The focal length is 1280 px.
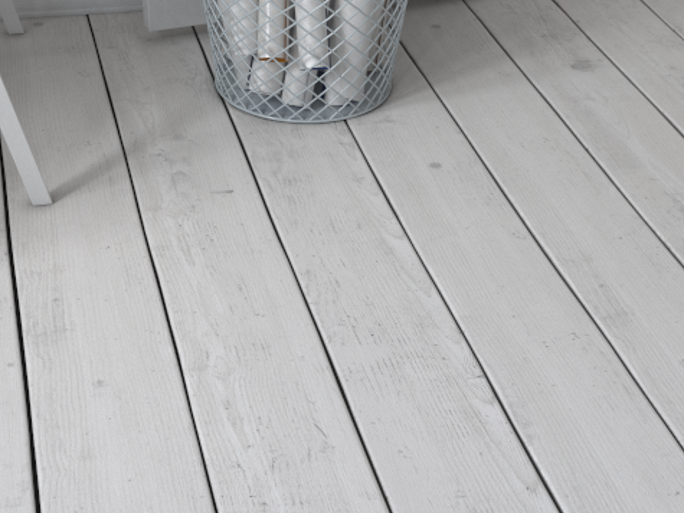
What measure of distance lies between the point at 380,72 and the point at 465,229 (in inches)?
14.6

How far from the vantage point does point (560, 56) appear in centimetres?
224

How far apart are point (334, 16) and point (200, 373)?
2.38ft

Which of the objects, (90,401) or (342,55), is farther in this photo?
(342,55)

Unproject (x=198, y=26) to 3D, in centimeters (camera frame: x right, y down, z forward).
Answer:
(-25, -41, 229)

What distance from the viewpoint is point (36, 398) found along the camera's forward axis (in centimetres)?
145

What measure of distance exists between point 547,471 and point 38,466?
543 millimetres

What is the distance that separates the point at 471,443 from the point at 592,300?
330mm

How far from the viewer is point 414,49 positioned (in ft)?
7.36

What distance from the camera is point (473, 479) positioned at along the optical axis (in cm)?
136

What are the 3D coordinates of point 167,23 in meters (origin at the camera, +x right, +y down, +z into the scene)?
(-0.30, -0.40, 2.21)

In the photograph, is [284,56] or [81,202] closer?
[81,202]

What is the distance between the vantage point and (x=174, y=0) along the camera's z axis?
219 cm

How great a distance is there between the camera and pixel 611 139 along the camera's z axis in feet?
6.57

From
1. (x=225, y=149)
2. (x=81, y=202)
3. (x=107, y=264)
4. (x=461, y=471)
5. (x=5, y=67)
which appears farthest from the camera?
(x=5, y=67)

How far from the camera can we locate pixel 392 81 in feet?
7.02

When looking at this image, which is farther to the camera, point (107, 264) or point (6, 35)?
point (6, 35)

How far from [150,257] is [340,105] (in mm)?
484

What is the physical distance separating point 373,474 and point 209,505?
6.9 inches

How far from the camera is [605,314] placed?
161 cm

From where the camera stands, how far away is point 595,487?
135 centimetres

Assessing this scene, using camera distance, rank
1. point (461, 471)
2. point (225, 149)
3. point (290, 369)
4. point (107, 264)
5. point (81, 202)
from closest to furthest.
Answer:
point (461, 471), point (290, 369), point (107, 264), point (81, 202), point (225, 149)

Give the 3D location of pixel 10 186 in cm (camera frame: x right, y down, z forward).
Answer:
(-46, -10, 182)
